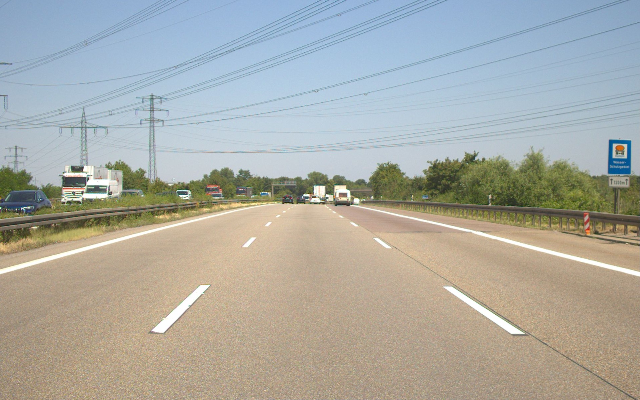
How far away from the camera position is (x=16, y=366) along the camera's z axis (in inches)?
377

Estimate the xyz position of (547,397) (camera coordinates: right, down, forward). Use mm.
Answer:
(1690, 1472, 8418)

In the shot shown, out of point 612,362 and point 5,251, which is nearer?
point 612,362

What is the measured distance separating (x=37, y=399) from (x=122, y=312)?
226 inches

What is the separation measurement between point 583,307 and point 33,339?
7190 mm

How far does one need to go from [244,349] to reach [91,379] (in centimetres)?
211

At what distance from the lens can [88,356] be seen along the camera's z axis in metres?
10.2

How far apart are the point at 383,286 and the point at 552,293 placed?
8.55ft

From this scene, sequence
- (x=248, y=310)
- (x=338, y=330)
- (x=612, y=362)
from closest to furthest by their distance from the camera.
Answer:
1. (x=612, y=362)
2. (x=338, y=330)
3. (x=248, y=310)

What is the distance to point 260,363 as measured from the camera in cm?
985

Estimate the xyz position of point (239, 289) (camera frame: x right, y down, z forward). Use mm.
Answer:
(-1169, 1383, 17060)

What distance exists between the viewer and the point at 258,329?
12276 mm

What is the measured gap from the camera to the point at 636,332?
12369mm

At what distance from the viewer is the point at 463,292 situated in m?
16.9

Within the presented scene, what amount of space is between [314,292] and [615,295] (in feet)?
14.3

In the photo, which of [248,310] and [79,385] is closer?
[79,385]

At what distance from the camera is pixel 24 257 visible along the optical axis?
24346 millimetres

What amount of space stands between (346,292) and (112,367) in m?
7.47

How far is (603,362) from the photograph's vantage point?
10068 millimetres

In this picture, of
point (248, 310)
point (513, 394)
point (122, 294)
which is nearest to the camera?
point (513, 394)

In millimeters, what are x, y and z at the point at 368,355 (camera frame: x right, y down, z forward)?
(468, 1467, 10542)

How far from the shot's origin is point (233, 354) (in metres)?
10.4

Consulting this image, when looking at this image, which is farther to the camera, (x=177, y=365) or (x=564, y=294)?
(x=564, y=294)
